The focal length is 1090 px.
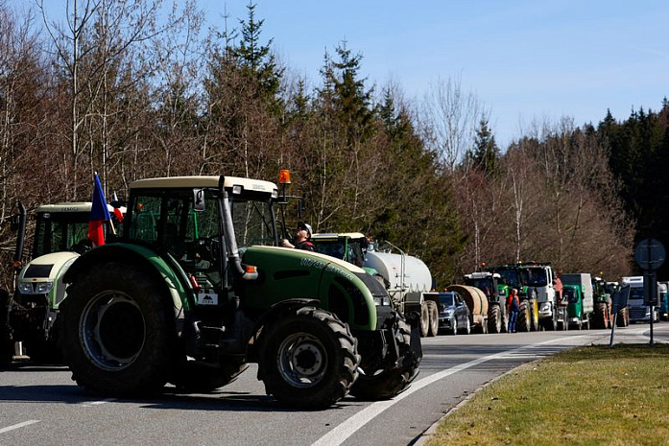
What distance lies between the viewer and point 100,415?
1140 centimetres

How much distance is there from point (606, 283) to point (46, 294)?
4994 cm

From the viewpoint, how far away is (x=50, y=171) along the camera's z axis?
28.6 m

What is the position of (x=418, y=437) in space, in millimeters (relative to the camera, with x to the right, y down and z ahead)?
(762, 1963, 9984)

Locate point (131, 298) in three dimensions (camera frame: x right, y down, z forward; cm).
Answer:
(-247, 92, 1330)

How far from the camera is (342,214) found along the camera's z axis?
4578 cm

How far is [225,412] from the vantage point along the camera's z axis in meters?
11.9

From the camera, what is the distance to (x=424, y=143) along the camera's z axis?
222 ft

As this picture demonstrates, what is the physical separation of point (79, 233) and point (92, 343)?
21.6 feet

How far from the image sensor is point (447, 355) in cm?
2359

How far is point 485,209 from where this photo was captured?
72688mm

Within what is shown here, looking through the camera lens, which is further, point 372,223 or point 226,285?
point 372,223

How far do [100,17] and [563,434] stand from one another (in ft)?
81.0

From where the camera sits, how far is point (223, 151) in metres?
38.7

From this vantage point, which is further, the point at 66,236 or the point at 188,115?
the point at 188,115

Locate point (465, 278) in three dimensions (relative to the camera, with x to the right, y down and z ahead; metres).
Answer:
(5.41, 2.29, 44.97)

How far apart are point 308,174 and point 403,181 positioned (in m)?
12.2

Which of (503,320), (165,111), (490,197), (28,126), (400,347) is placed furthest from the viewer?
(490,197)

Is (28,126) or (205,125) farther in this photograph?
(205,125)

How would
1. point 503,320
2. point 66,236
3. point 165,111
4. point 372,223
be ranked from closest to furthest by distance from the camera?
point 66,236
point 165,111
point 503,320
point 372,223

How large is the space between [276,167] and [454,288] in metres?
8.19

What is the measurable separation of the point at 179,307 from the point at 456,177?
5888cm

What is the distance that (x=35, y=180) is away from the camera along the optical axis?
28000 mm
